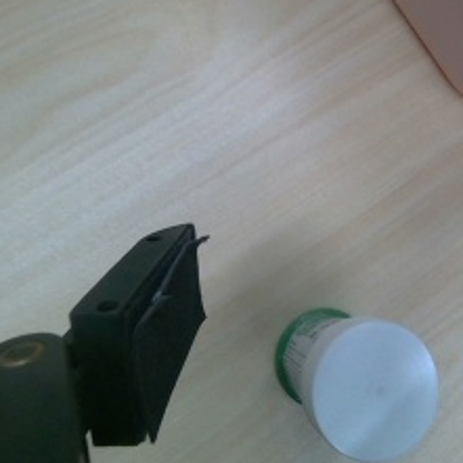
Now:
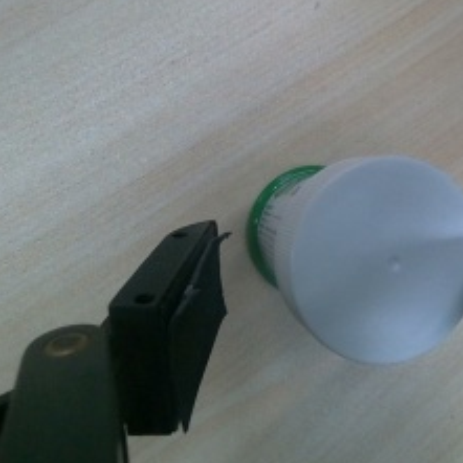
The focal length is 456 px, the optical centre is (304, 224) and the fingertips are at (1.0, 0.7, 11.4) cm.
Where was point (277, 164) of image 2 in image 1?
[297, 307]
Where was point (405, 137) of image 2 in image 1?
[390, 283]
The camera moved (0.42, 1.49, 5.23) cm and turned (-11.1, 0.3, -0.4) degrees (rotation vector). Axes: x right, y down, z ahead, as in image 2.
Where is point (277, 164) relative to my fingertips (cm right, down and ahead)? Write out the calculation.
Same point in image 1: (297, 307)
Lens distortion: small
With the camera's turn undone = (297, 307) rotated by (11.1, -0.3, 0.4) degrees = (294, 218)
Parallax in y = 218 - 164 = 54 px
Pixels from centre = 218 - 224 = -6 px
Depth = (focal length * move down - pixels from centre * move ahead) / parallax = (456 * 1.49 - (-6) * 5.23) / 54 = (679.44 - (-31.38)) / 54 = 710.82 / 54 = 13.2 cm
Right of the camera = (x - centre x) * depth / focal length = (277 - 304) * 13.2 / 456 = -0.8 cm
Down from the camera = (y - centre y) * depth / focal length = (164 - 224) * 13.2 / 456 = -1.7 cm
From the fingertips = (right, down, depth) - fingertips = (-0.8, -1.7, 13.2) - (1.0, 0.7, 11.4) = (-1.8, -2.4, 1.8) cm
Between the fingers? no
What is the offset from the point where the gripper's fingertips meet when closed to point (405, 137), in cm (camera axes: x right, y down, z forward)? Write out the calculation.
Same point in image 1: (390, 283)
Lens distortion: small
With the camera's turn undone = (390, 283) rotated by (11.1, -0.3, 0.4) degrees = (387, 195)
Parallax in y = 195 - 137 = 58 px
Pixels from centre = 195 - 224 = -29 px
Depth = (focal length * move down - pixels from centre * move ahead) / parallax = (456 * 1.49 - (-29) * 5.23) / 58 = (679.44 - (-151.67)) / 58 = 831.11 / 58 = 14.3 cm
Right of the camera = (x - centre x) * depth / focal length = (405 - 304) * 14.3 / 456 = 3.2 cm
Down from the camera = (y - centre y) * depth / focal length = (137 - 224) * 14.3 / 456 = -2.7 cm
From the fingertips = (right, down, depth) - fingertips = (3.2, -2.7, 14.3) - (1.0, 0.7, 11.4) = (2.2, -3.4, 2.9) cm
Between the fingers? no
